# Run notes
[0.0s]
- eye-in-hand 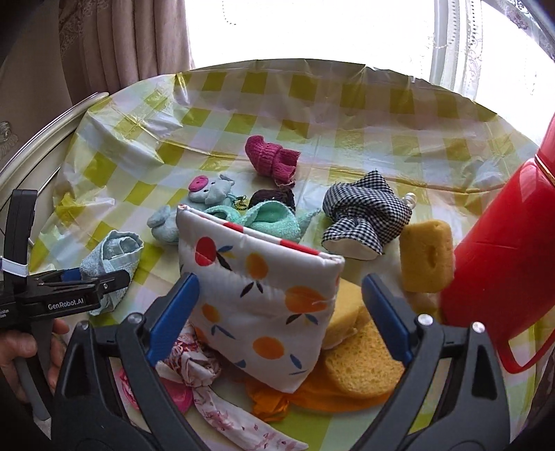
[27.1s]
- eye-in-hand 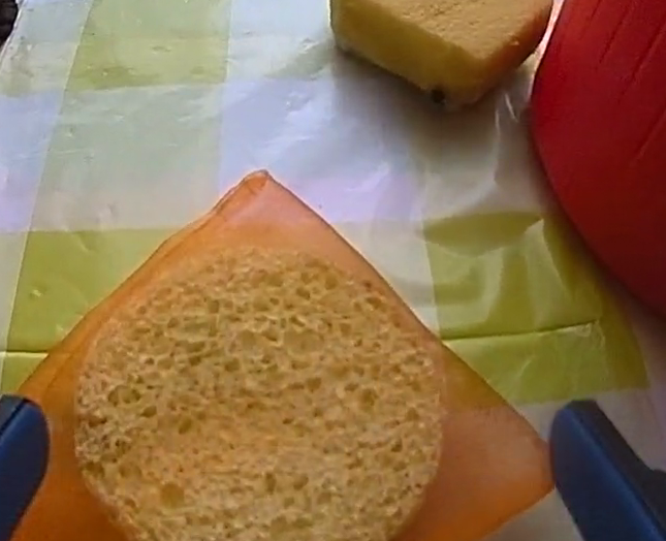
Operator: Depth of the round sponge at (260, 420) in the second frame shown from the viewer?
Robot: roughly 12.7 cm
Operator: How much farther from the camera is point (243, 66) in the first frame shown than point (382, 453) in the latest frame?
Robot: 28.3 cm
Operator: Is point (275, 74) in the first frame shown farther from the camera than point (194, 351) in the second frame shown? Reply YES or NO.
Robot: YES
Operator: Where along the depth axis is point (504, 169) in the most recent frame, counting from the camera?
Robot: roughly 18.5 cm
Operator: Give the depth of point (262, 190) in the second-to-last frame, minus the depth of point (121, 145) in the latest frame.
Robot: 8.0 cm
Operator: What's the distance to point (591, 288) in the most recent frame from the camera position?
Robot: roughly 16.6 cm
